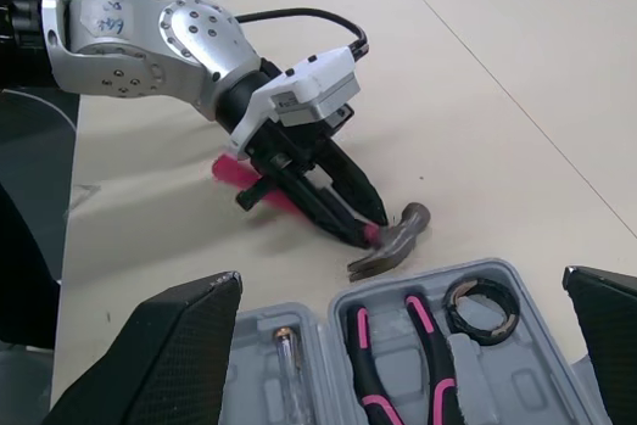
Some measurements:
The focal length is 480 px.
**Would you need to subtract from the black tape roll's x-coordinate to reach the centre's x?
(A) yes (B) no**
(A) yes

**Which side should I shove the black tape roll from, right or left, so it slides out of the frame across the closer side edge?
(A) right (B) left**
(B) left

